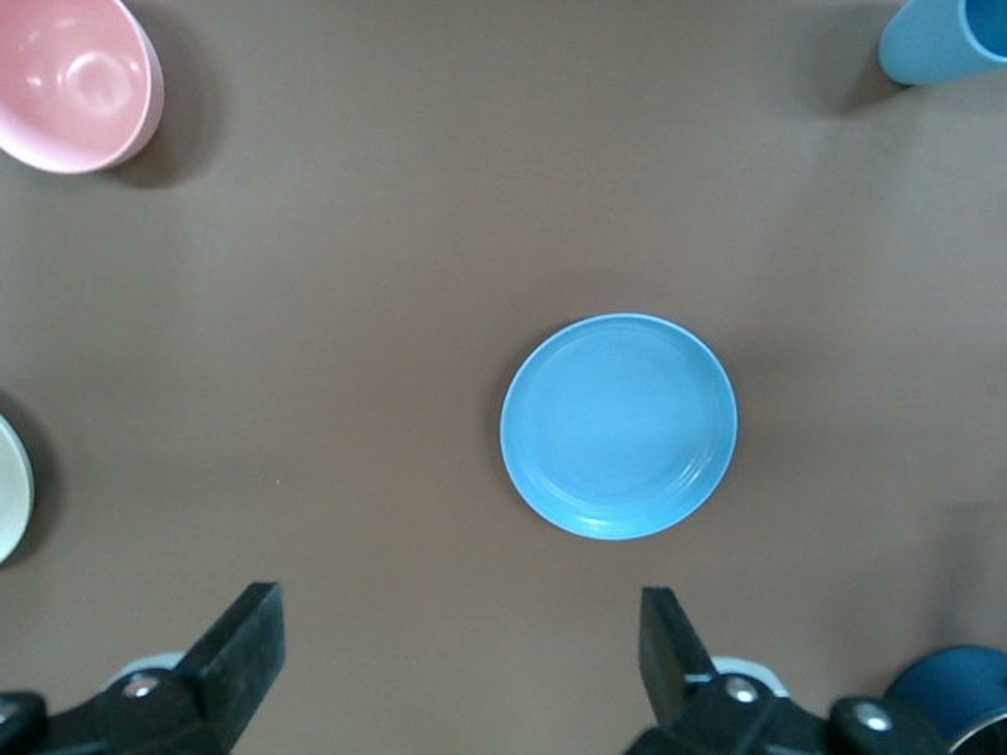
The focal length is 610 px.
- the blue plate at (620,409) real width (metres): 0.200
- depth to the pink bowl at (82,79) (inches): 18.2
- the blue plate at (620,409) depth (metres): 0.527
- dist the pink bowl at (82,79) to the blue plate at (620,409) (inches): 19.7
